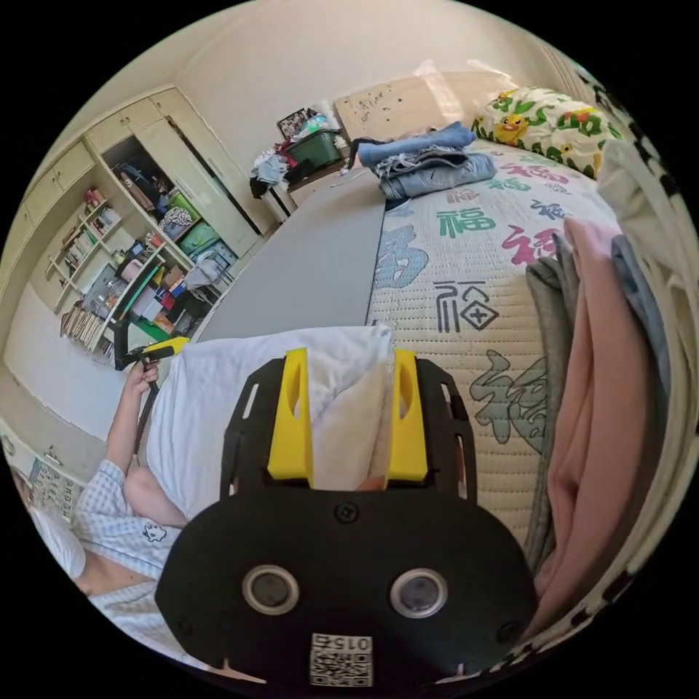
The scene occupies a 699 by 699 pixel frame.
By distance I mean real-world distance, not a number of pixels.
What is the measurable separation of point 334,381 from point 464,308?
0.544 ft

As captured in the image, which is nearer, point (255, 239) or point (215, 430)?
point (215, 430)

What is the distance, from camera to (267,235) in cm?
239.9

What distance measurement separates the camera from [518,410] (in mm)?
135

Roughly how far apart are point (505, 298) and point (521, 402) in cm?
11.8

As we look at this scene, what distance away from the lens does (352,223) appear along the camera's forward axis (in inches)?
17.35

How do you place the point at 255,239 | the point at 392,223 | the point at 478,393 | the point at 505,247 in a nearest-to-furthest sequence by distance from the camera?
the point at 478,393 < the point at 505,247 < the point at 392,223 < the point at 255,239

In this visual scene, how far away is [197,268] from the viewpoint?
128.8 centimetres

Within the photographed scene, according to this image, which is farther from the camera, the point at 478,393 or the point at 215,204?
the point at 215,204

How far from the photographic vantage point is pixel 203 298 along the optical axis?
5.113ft

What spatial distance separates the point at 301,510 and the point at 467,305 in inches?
9.38

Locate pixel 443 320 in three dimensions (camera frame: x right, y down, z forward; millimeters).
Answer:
(104, -38, 211)

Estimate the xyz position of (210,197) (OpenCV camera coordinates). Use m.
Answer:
(-1.578, -1.792, 1.606)

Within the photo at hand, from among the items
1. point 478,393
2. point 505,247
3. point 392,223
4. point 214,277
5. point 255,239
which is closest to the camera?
point 478,393

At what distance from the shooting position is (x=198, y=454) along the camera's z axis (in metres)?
0.250

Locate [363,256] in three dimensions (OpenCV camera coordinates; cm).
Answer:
(2.6, -17.2, 33.5)

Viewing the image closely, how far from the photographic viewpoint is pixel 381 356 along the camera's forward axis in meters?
0.212

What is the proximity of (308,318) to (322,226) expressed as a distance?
0.378m

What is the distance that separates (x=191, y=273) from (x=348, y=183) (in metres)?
1.393

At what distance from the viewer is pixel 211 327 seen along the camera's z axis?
1.497 ft

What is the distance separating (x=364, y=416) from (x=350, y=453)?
3.8 centimetres

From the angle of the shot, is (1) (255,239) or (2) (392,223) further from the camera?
(1) (255,239)

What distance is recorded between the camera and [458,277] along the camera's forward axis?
0.230 metres
